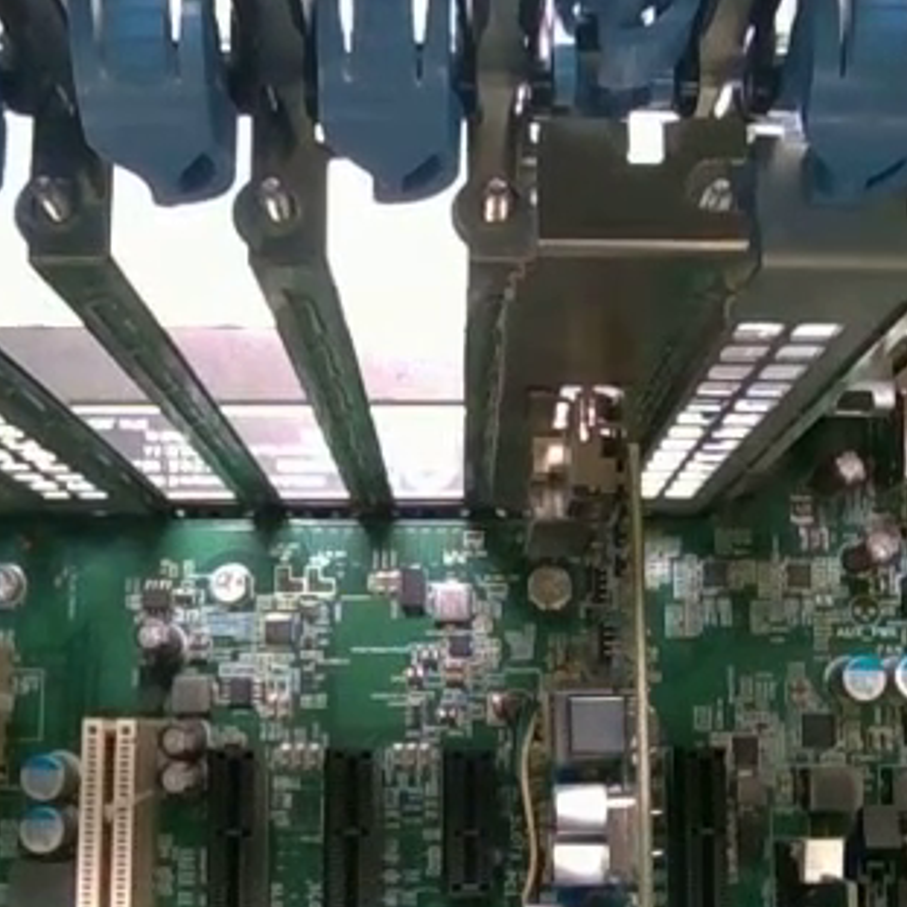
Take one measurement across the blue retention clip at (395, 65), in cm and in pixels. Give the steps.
Physical span: about 1.1 cm
Opposite edges: (320, 68), (457, 63)
Apparent span = sqrt((457 - 320)^2 + (68 - 63)^2) = 137 px
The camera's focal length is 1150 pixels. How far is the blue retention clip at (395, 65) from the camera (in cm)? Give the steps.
Distance from the camera = focal length * physical span / apparent span = 1150 * 1.1 / 137 = 9.2 cm
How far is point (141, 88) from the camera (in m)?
0.093
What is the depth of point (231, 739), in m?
0.209
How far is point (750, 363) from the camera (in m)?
0.134
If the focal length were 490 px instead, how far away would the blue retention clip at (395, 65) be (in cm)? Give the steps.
Distance from the camera = focal length * physical span / apparent span = 490 * 1.1 / 137 = 3.9 cm
